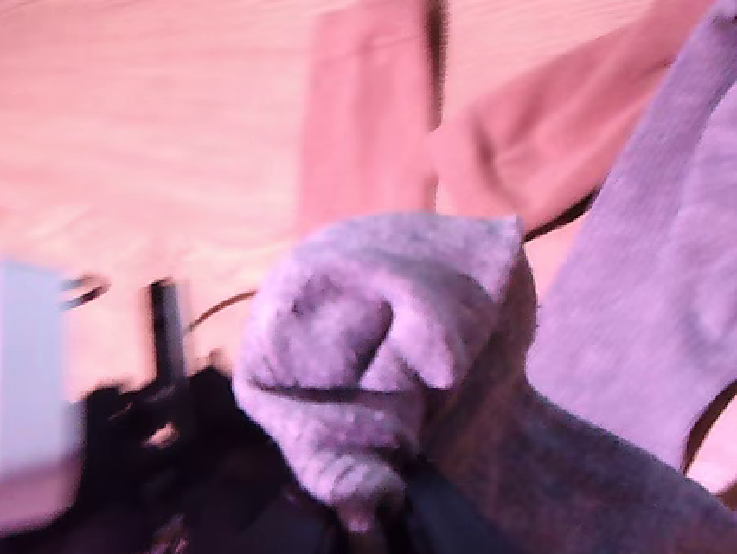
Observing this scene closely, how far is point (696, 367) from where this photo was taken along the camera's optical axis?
28.5cm

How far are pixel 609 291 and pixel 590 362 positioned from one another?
2.9 cm

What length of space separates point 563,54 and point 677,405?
0.519ft

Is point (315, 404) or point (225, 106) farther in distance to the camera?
point (225, 106)

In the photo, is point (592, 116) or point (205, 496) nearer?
point (205, 496)

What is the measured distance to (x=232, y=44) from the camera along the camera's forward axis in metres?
0.471

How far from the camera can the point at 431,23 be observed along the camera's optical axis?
0.391 m

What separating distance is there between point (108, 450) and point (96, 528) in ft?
0.080

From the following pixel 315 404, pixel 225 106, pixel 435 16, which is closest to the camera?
pixel 315 404

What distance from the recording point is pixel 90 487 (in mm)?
240

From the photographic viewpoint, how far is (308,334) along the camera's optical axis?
0.110 meters

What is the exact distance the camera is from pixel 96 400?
0.261m

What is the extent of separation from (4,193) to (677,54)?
0.481 meters

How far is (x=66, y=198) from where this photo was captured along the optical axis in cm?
53.9

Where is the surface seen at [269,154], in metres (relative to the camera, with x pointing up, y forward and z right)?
(0.068, 0.438, -0.056)

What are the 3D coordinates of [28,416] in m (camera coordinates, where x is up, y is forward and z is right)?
(-0.033, 0.186, -0.081)

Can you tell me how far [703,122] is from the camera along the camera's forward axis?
287 millimetres

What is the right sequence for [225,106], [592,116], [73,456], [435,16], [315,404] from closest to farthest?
[315,404] < [73,456] < [592,116] < [435,16] < [225,106]

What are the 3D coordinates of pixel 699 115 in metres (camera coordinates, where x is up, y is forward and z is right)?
(0.058, 0.287, 0.120)

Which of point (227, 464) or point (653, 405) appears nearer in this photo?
point (227, 464)

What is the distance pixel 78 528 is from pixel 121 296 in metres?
0.269

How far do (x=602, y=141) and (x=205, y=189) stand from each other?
0.788 feet

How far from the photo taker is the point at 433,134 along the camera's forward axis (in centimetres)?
35.7
